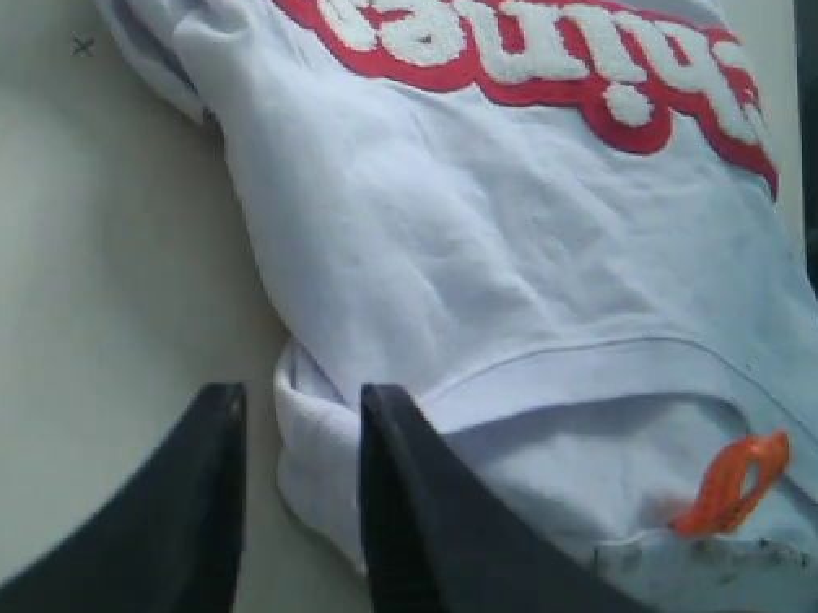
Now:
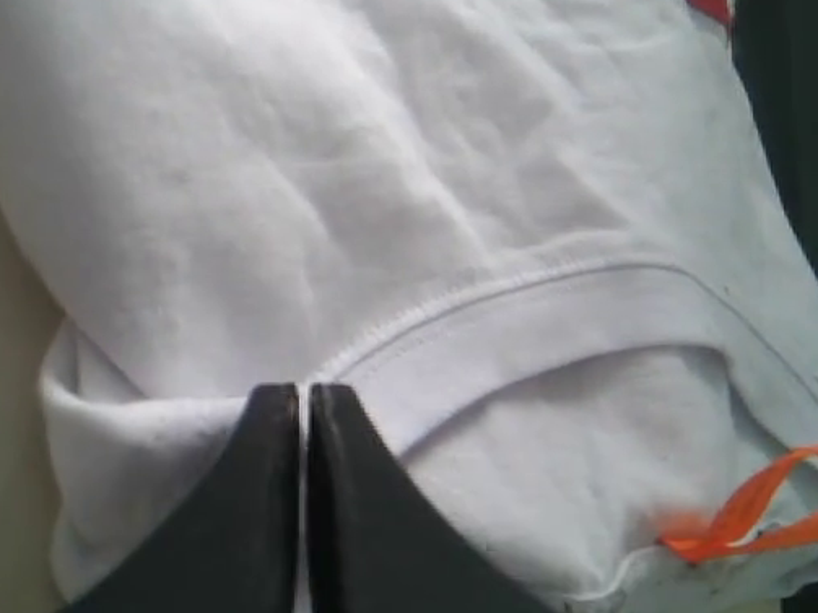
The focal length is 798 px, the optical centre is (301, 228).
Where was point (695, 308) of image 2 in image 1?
[715, 373]
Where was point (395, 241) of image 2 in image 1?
[487, 310]
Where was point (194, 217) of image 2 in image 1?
[362, 283]
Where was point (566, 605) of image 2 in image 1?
[595, 550]
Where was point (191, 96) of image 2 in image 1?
[362, 217]
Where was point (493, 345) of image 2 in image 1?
[553, 381]
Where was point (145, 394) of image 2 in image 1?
[332, 381]
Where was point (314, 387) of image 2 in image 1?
on the gripper
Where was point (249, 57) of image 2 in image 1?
[395, 197]
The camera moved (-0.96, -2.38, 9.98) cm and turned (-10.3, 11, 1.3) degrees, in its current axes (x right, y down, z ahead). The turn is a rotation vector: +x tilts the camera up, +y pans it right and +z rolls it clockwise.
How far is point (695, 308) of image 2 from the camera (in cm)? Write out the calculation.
In image 1: (715, 373)
Lens distortion: small
Corrected for the turn = (715, 373) rotated by (10.3, -11, -1.3) degrees = (533, 215)
Parallax in x = 533 − 695 = -162 px
Pixels from centre = 533 − 301 = 232 px
Depth = (focal length × move right − pixels from centre × move ahead) ÷ parallax = (798 × (-0.96) − 232 × 9.98) ÷ (-162) = (-766.08 − 2315.36) ÷ (-162) = -3081.44 ÷ (-162) = 19.0 cm
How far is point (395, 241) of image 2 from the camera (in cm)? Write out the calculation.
In image 1: (487, 310)
Lens distortion: small
Corrected for the turn = (487, 310) rotated by (10.3, -11, -1.3) degrees = (330, 163)
Parallax in y = 163 − 241 = -78 px
Pixels from centre = 163 − 228 = -65 px
Depth = (focal length × move down − pixels from centre × move ahead) ÷ parallax = (798 × (-2.38) − (-65) × 9.98) ÷ (-78) = (-1899.24 − (-648.7)) ÷ (-78) = -1250.54 ÷ (-78) = 16.0 cm
